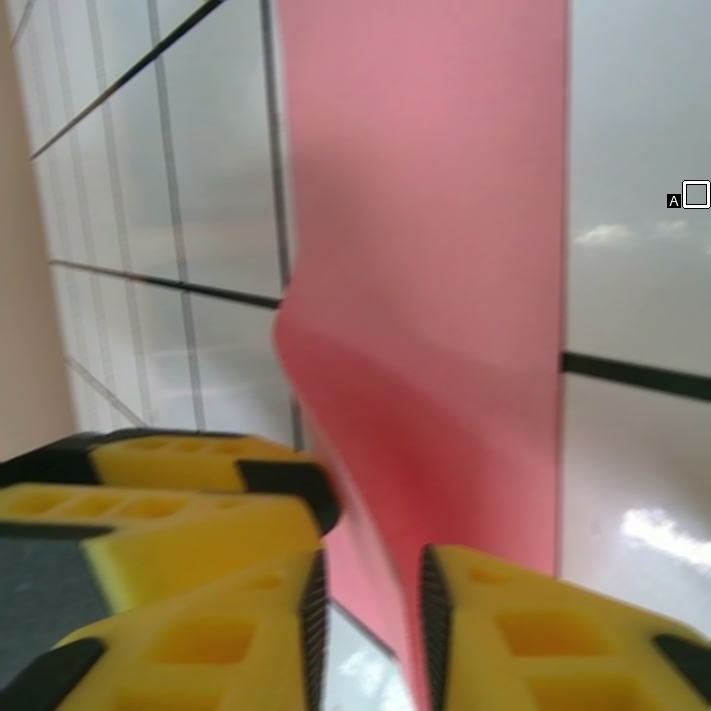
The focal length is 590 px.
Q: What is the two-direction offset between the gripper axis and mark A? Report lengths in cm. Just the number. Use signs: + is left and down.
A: (-4.5, -5.7)
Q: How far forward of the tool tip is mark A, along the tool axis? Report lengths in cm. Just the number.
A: 1.7
